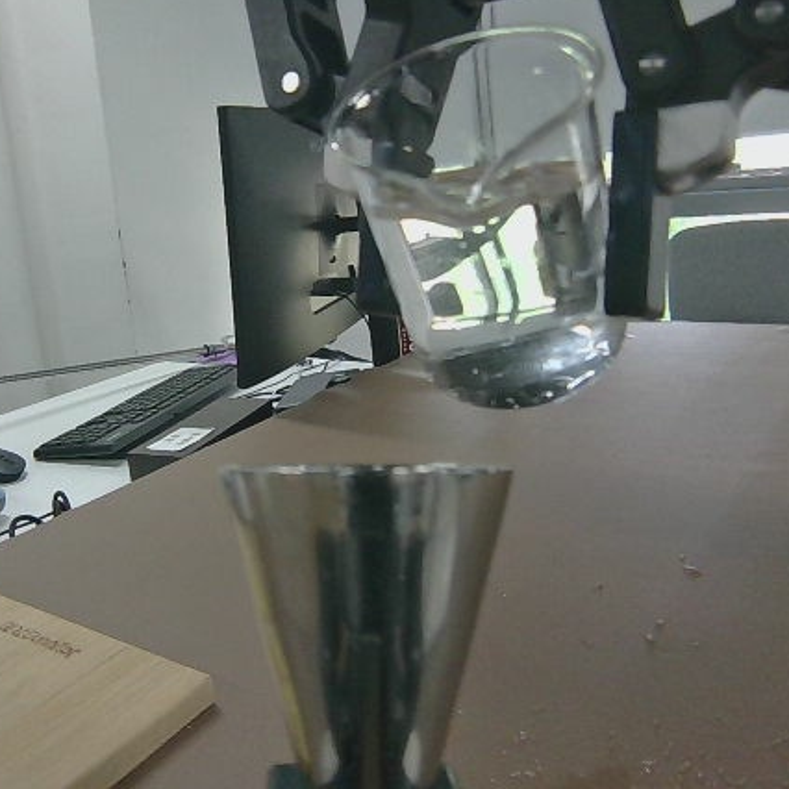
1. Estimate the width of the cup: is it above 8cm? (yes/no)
no
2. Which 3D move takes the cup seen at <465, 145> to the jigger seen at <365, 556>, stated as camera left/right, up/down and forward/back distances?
2.2cm to the left, then 6.9cm down, then 4.1cm back
